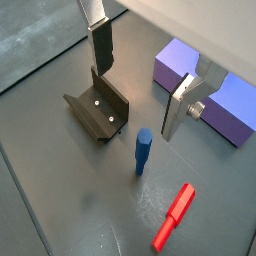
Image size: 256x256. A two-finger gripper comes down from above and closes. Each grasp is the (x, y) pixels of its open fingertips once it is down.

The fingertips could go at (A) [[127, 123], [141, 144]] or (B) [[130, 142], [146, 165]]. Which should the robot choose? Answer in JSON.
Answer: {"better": "B", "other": "finger_hits_object"}

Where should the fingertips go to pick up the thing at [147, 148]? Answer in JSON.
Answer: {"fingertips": [[129, 145], [156, 152]]}

